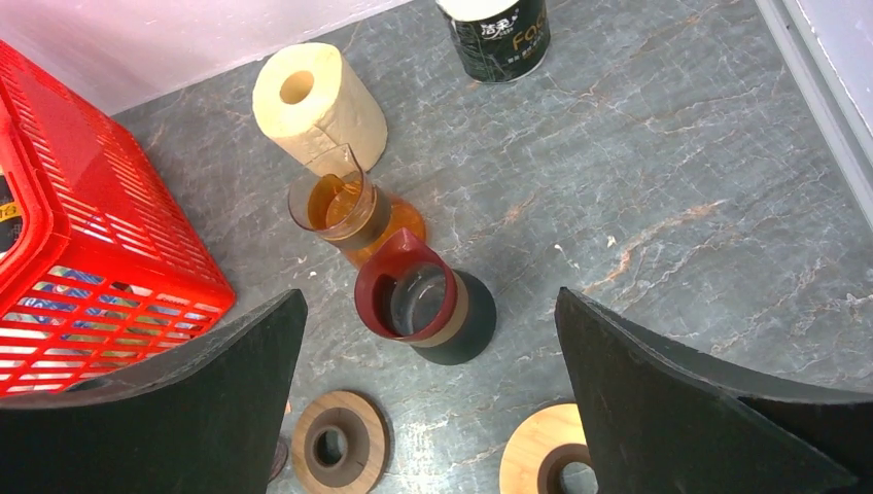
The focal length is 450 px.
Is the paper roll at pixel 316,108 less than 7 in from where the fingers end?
no
